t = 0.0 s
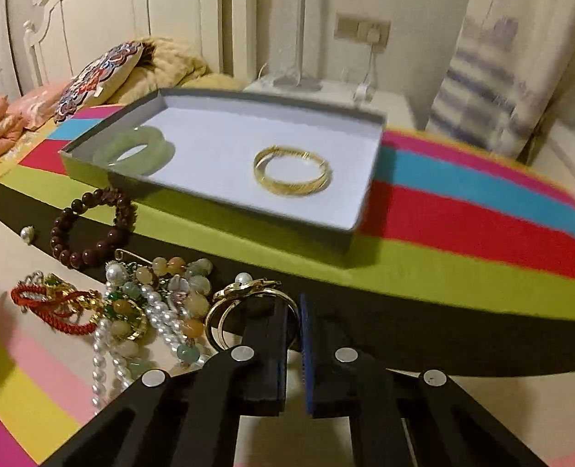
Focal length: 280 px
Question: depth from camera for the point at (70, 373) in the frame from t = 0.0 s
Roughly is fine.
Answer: About 11 cm.

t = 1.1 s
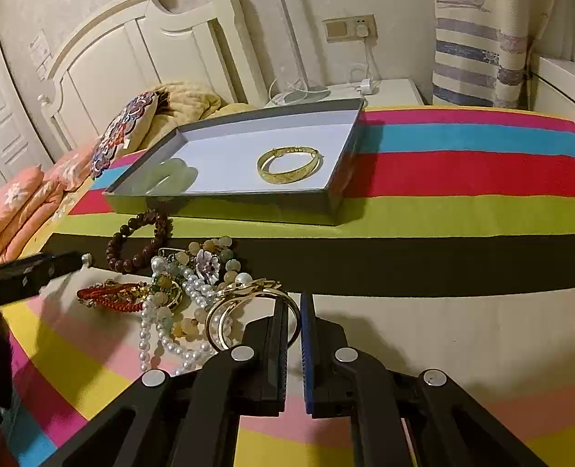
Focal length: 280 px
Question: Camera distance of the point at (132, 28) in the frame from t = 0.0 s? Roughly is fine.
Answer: About 81 cm.

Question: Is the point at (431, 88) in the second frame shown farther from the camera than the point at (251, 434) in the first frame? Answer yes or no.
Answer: Yes.

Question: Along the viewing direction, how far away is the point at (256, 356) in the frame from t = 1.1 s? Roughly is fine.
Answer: About 8 cm.

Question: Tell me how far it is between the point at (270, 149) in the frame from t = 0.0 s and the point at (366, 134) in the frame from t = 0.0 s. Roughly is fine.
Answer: About 10 cm.

